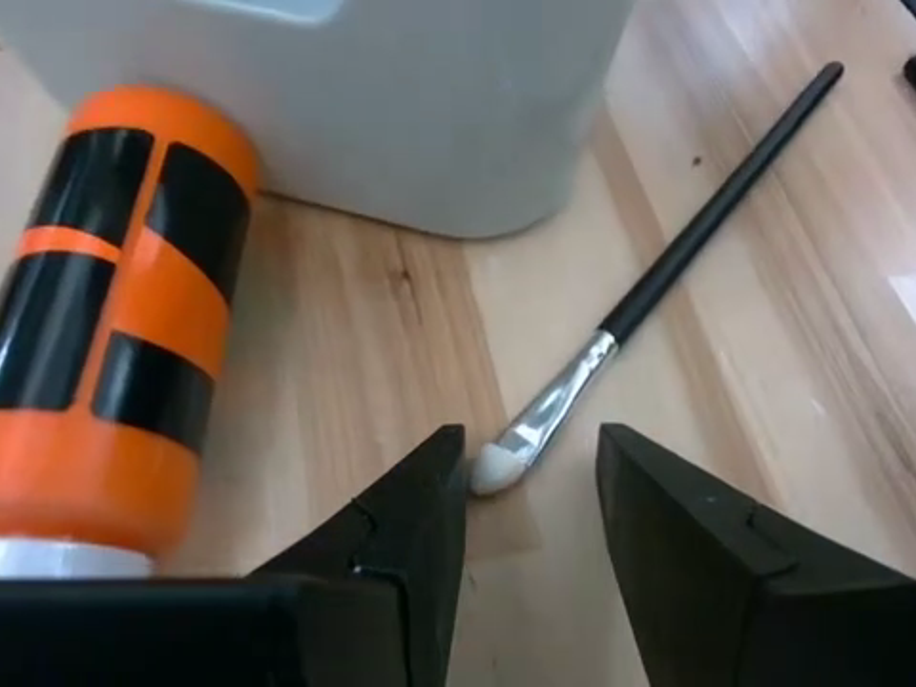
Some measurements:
Right now, the orange bottle located at 81,344 is seven centimetres from the gripper tips.
Straight-line range from the fingertips to the brush located at 672,277: five centimetres.
